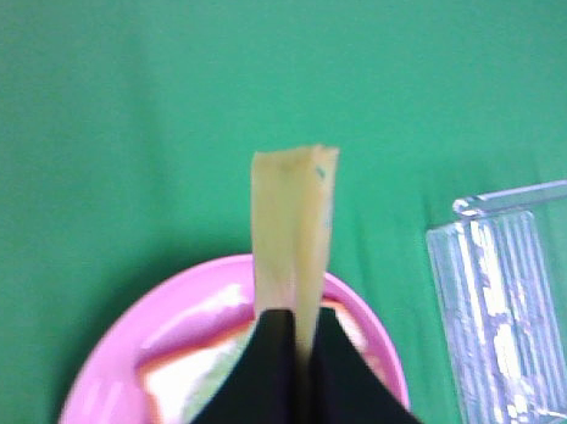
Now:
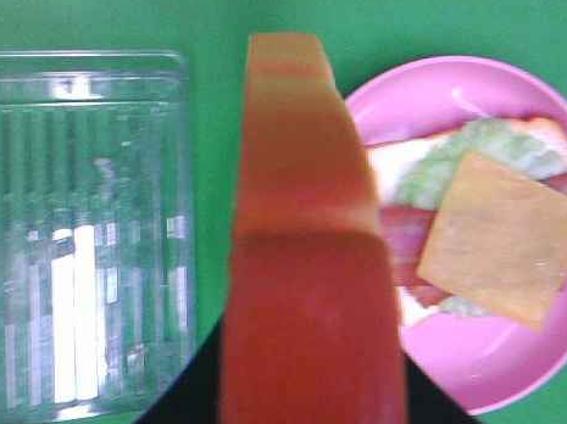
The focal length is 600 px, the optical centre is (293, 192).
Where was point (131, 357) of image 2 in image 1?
out of view
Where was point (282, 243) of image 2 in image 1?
out of view
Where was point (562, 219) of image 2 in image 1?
hidden
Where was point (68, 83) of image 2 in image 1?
out of view
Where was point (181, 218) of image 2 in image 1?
out of view
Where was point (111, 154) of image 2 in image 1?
out of view
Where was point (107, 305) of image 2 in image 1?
out of view
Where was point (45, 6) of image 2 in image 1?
out of view
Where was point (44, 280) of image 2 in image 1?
out of view
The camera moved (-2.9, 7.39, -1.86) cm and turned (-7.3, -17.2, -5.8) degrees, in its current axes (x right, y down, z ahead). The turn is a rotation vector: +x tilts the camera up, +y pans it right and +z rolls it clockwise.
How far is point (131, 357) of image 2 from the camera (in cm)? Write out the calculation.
Match in image 1: out of view, so can't triangulate
Depth by eye ≈ 34.0 cm
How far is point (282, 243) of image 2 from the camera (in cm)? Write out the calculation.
Match in image 1: out of view, so can't triangulate
Depth by eye ≈ 6.6 cm
